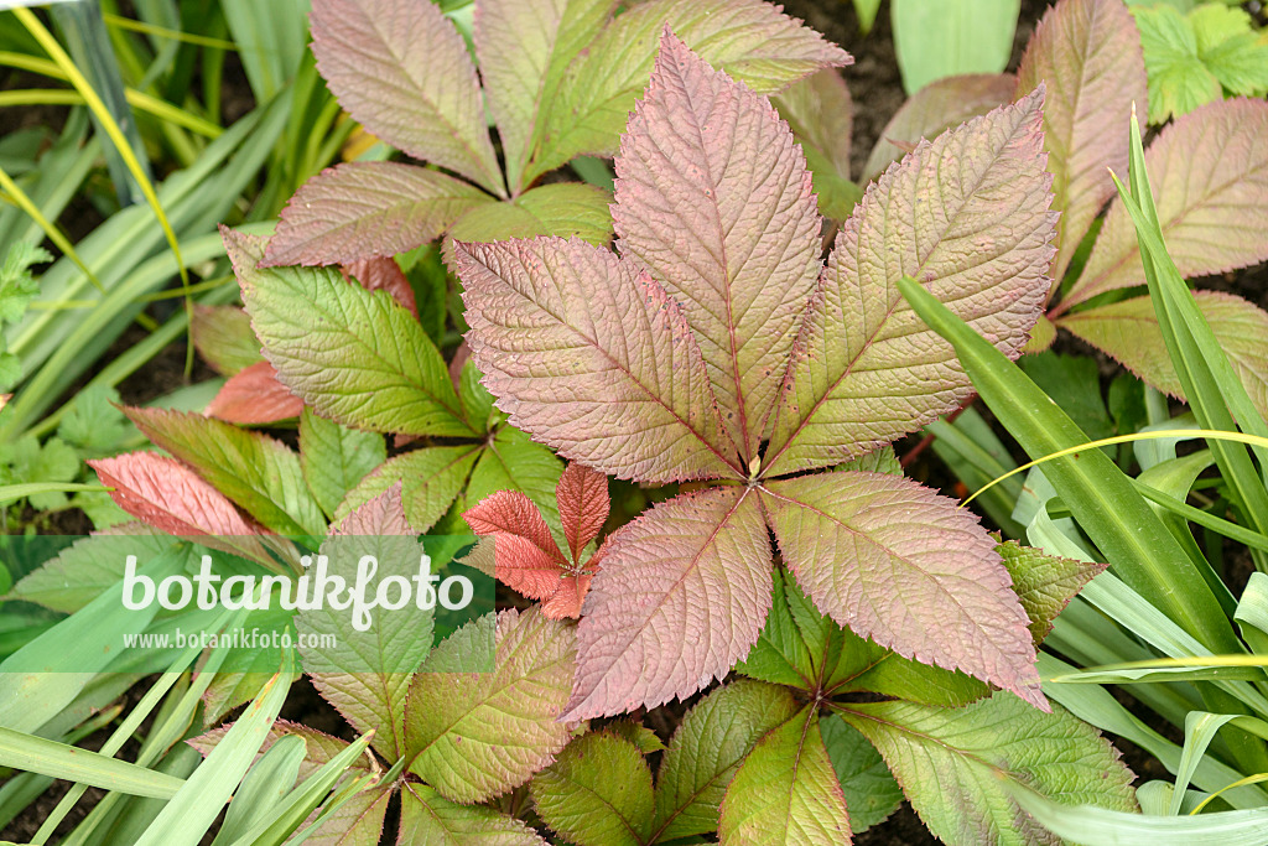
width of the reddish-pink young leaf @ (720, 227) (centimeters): 10.5
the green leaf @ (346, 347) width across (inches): 3.2
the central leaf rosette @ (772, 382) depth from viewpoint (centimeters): 59.3
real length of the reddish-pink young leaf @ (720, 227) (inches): 9.0
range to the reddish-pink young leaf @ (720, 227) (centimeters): 57.1
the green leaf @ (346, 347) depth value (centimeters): 65.2
